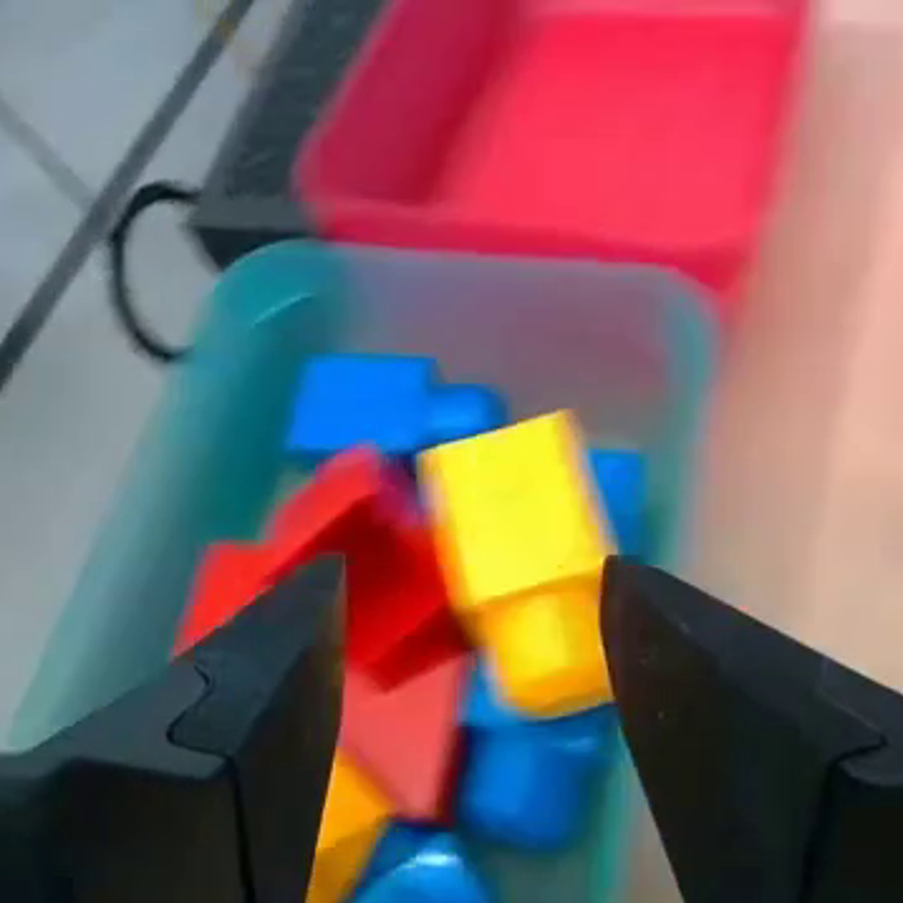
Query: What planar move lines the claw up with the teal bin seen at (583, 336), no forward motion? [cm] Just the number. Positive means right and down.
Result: 3.6, -1.4
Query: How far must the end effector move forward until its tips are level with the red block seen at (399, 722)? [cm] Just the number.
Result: 5.5
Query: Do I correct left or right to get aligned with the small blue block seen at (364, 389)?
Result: left
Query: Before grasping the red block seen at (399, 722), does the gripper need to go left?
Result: Yes.
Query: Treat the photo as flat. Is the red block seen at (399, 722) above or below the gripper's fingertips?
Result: Below.
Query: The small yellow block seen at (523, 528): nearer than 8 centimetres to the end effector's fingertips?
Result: Yes.
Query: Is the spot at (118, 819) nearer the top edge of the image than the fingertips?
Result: No.
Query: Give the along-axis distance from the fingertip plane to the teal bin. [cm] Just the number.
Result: 11.1
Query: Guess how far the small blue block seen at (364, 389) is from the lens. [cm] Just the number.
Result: 22.7
